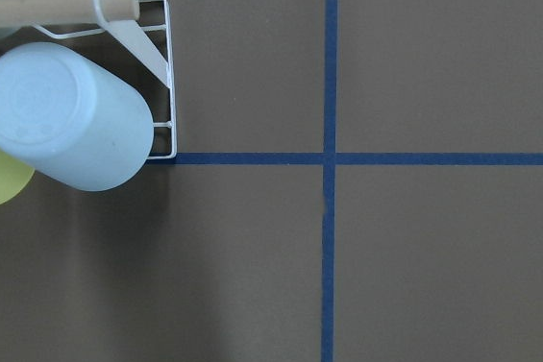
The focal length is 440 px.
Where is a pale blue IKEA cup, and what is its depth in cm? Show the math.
Pixel: (55, 109)
Edge pixels: (36, 169), (95, 64)
Size in pixels = √((95 - 36)² + (169 - 64)²) = 120 px
Physical size ≈ 5.8 cm
Depth = focal length · physical size / size in pixels = 440 · 5.8 / 120 = 21.3 cm
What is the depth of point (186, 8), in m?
0.362
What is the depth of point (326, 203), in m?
0.361
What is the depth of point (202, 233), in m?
0.364
